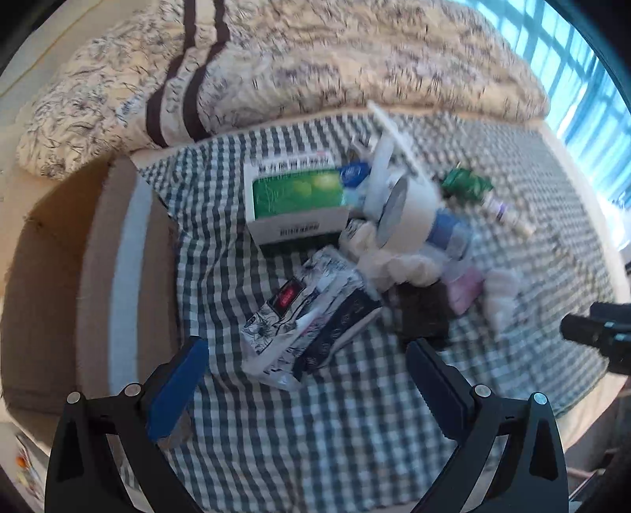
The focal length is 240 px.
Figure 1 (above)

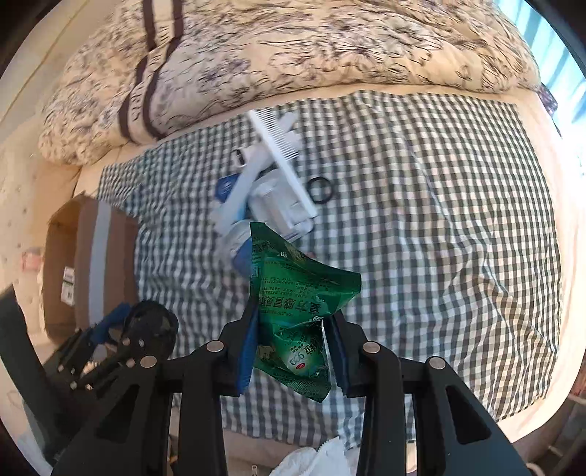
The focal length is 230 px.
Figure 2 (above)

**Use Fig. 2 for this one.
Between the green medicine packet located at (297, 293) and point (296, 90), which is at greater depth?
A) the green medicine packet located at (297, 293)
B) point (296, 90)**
B) point (296, 90)

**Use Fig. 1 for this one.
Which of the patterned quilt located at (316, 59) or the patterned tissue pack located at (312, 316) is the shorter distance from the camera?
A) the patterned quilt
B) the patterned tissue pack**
B) the patterned tissue pack

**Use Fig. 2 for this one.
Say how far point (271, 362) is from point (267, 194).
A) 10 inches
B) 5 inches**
A) 10 inches

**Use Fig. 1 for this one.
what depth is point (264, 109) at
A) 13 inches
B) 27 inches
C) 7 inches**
A) 13 inches

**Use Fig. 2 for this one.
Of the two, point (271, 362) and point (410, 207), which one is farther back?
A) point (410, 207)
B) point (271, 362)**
A) point (410, 207)

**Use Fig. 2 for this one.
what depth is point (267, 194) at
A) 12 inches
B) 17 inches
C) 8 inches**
A) 12 inches

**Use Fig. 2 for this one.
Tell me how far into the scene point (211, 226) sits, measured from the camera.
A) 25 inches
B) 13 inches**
B) 13 inches

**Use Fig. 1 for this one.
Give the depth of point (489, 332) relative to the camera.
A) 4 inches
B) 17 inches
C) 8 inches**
C) 8 inches

